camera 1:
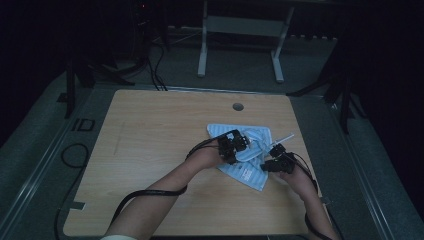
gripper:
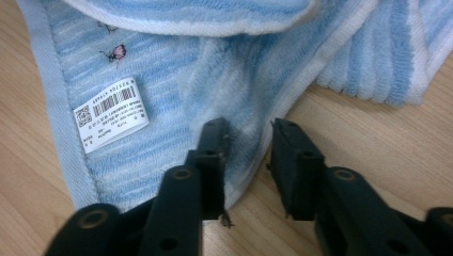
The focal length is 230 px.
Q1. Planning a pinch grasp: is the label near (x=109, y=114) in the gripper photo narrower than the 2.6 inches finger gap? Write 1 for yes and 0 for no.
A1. 1

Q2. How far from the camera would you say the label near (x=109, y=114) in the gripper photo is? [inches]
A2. 5.0 inches

